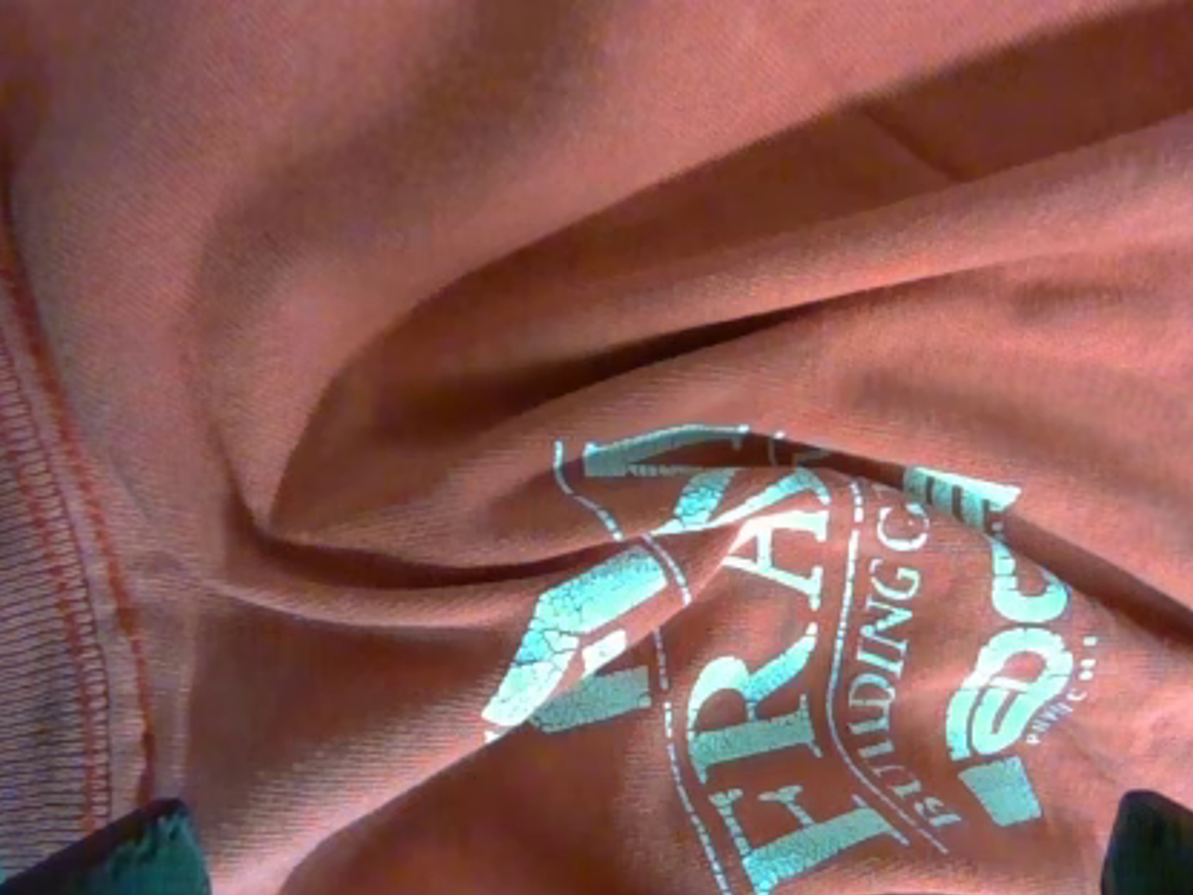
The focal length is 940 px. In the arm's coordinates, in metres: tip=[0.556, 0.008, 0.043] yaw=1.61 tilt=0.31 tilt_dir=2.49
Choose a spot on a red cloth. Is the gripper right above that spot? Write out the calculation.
Red cloth: at (509, 385)
Spot straight below the gripper: (594, 679)
Gap right in the picture ≈ -0.011 m
Gap up in the picture ≈ 0.042 m
Picture right, in the arm's axes = (cos(yaw), sin(yaw)) = (cos(1.61), sin(1.61)) = (-0.039, 0.999)
Picture up, in the arm's axes = (-sin(yaw), cos(yaw)) = (-0.999, -0.039)
Move = gap right × picture right + gap up × picture up = -0.011 × (-0.039, 0.999) + 0.042 × (-0.999, -0.039) = (-0.042, -0.013) m
Goal = tip + move = (0.556, 0.008) + (-0.042, -0.013) = (0.514, -0.005) m
Distance to move = √((-0.042)² + (-0.013)²) = 0.044 m
Lined up (within 0.02 m)? 0.044 ≥ 0.02, so no
